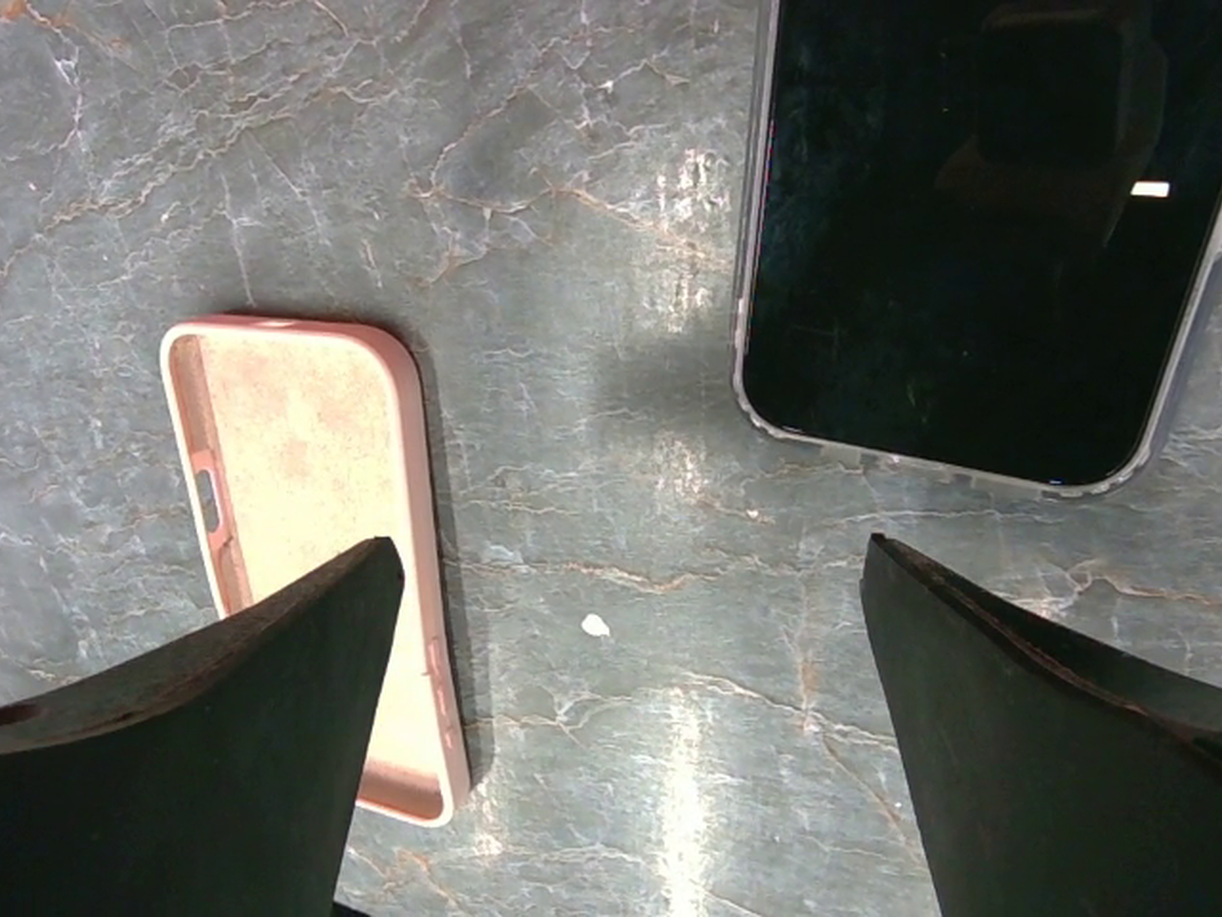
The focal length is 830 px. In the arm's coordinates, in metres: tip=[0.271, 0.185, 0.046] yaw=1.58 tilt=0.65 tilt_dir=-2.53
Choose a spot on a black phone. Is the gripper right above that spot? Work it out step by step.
Black phone: pixel (1009, 230)
Spot straight below the gripper: (697, 484)
Gap right in the picture ≈ 0.056 m
Gap up in the picture ≈ 0.056 m
Picture right, in the arm's axes = (cos(yaw), sin(yaw)) = (cos(1.58), sin(1.58)) = (-0.009, 1.000)
Picture up, in the arm's axes = (-sin(yaw), cos(yaw)) = (-1.000, -0.009)
Move = gap right · picture right + gap up · picture up = 0.056 · (-0.009, 1.000) + 0.056 · (-1.000, -0.009) = (-0.057, 0.055) m
Target = tip + move = (0.271, 0.185) + (-0.057, 0.055) = (0.214, 0.240) m
Length of the move = √((-0.057)² + 0.055²) = 0.079 m
Lined up (within 0.02 m)? 0.079 ≥ 0.02, so no
